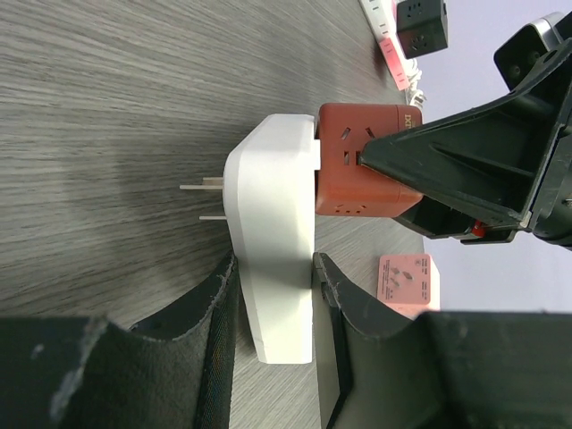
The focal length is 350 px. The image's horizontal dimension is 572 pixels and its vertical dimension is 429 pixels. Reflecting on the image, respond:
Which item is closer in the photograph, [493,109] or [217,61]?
[493,109]

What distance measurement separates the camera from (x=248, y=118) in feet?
0.734

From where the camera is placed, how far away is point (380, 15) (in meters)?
0.459

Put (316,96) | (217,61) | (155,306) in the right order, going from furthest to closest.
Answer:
(316,96)
(217,61)
(155,306)

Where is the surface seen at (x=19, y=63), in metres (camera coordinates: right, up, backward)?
(-0.089, 0.051, -0.116)

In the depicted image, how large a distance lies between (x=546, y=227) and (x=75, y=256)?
9.60 inches

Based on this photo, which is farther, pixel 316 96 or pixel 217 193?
pixel 316 96

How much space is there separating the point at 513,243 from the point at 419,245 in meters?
0.172

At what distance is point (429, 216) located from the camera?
9.63 inches

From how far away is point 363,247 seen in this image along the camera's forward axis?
1.249 feet

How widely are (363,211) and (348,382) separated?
145mm

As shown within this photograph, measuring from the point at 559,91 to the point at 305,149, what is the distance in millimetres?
140

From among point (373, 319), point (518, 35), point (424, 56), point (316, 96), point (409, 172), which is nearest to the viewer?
point (373, 319)

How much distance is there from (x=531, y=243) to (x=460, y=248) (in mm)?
115

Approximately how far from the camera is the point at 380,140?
179mm

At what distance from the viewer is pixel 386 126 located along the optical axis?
0.619 feet

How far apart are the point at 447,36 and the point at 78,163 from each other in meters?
0.530

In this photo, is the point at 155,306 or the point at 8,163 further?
the point at 155,306

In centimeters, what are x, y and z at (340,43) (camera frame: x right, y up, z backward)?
(5.7, 18.6, -37.6)

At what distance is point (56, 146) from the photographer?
12.4 cm

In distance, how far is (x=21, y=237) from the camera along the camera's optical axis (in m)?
0.112

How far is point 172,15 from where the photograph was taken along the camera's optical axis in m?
0.176

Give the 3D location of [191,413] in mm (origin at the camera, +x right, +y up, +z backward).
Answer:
(-18, -38, -67)
